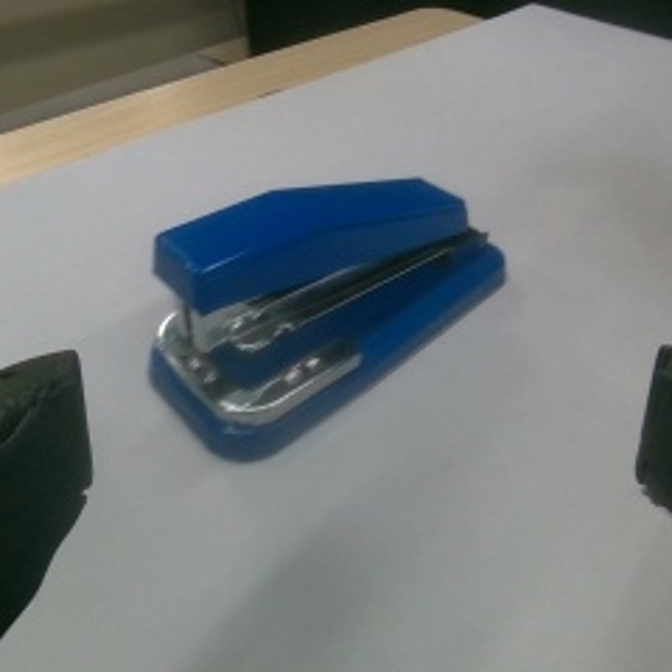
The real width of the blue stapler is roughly 2.6 inches.
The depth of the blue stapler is 6.9 inches.
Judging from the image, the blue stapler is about 4.5 inches long.
